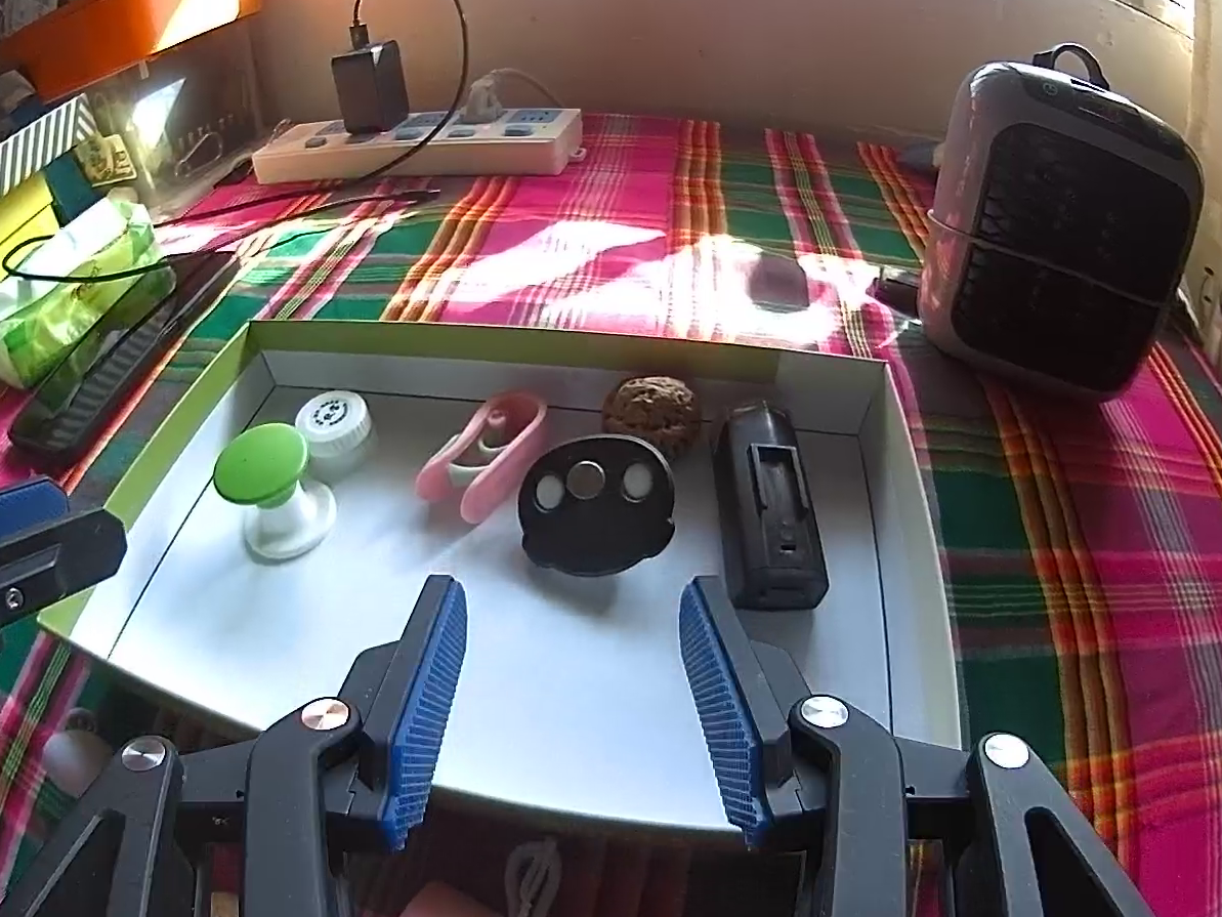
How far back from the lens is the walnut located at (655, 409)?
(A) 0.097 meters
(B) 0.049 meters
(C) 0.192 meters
(C) 0.192 meters
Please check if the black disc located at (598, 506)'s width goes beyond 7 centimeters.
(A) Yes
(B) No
(B) No
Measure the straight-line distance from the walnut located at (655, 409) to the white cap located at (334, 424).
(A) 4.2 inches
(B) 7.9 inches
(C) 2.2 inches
(A) 4.2 inches
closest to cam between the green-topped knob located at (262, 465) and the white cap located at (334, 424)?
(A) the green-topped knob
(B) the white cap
(A) the green-topped knob
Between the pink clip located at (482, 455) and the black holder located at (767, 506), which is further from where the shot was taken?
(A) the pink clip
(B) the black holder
(A) the pink clip
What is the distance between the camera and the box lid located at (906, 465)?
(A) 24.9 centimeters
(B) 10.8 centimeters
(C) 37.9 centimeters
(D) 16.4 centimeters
(D) 16.4 centimeters
